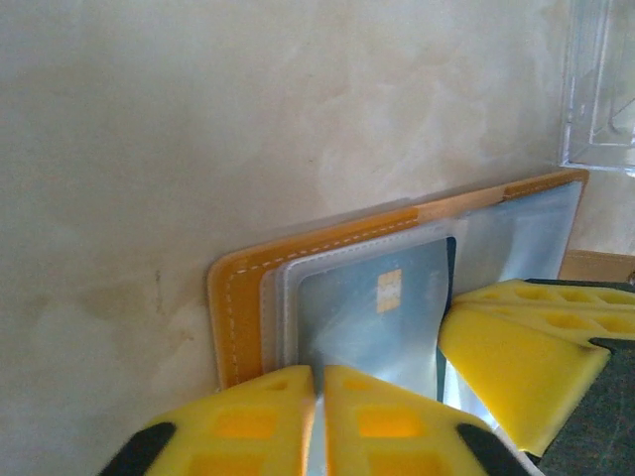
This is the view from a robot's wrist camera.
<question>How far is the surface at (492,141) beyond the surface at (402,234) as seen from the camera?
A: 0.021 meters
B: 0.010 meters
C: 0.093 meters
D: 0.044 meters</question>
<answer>A</answer>
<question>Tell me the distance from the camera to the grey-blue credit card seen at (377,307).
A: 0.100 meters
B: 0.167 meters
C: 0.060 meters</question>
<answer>A</answer>
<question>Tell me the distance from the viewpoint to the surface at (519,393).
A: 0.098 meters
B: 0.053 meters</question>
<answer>A</answer>
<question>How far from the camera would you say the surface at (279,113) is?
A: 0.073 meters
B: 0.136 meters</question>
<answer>A</answer>
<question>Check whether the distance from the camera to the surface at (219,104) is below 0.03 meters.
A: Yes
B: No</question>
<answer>B</answer>
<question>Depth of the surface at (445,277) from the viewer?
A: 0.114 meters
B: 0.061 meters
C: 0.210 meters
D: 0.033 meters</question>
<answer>A</answer>
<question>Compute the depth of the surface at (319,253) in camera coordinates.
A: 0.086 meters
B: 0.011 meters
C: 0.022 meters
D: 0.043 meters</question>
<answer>A</answer>
